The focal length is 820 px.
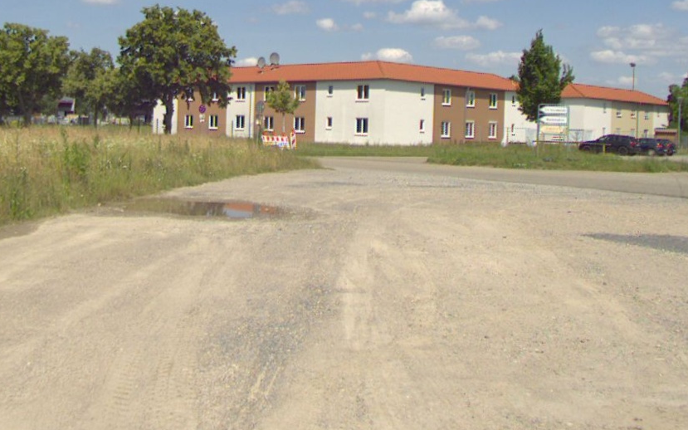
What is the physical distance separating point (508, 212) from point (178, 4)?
4722 centimetres

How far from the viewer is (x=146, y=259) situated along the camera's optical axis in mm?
8782

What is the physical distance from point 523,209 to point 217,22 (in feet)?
152

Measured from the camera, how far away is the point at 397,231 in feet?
39.5

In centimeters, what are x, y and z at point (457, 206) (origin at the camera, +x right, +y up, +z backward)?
(205, 18, -1608)

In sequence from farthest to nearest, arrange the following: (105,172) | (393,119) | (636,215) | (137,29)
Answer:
(393,119), (137,29), (105,172), (636,215)

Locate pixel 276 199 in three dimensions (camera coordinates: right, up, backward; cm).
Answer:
(-138, 29, -1698)

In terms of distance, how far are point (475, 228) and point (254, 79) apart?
67898 millimetres

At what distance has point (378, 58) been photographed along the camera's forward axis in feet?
242

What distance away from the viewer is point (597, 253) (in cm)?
1029

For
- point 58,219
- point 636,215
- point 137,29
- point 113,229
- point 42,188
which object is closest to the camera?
point 113,229

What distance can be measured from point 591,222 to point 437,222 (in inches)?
88.7

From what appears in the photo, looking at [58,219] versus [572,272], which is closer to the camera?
[572,272]

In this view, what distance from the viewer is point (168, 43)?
54.8 m

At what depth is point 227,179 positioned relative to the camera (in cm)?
2246

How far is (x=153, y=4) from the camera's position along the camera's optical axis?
56.3 meters

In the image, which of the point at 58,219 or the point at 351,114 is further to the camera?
the point at 351,114

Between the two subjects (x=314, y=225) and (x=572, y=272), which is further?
(x=314, y=225)

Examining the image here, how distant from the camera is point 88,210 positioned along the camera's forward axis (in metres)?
13.4

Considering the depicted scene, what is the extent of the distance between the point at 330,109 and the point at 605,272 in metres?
65.1

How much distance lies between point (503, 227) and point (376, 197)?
5.09 m

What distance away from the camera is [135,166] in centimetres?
1821

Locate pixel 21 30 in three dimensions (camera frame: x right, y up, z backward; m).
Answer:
(-30.46, 16.79, -73.69)
